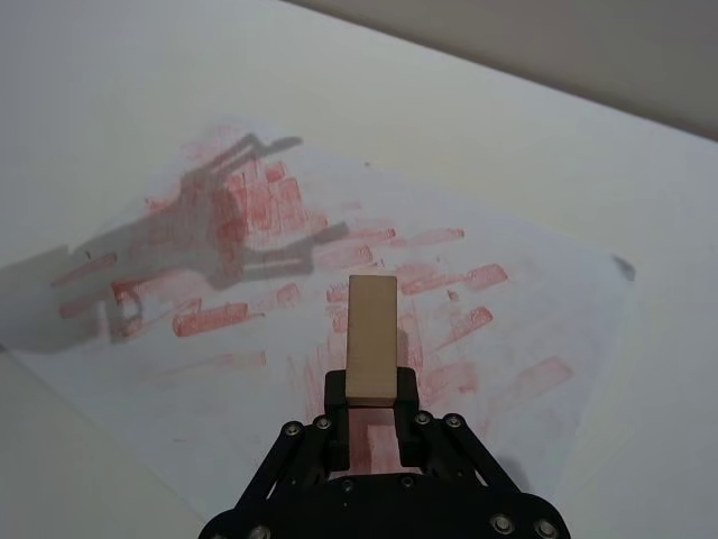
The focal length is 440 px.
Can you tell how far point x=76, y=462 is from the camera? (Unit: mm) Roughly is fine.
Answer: 217
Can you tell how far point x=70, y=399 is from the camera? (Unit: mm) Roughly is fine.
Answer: 231
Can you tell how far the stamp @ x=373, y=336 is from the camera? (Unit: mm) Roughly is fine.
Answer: 164
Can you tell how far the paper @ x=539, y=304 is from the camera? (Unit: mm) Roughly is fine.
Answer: 217
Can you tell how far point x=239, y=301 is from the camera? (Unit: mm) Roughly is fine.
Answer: 240
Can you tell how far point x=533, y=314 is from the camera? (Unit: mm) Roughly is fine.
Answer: 215
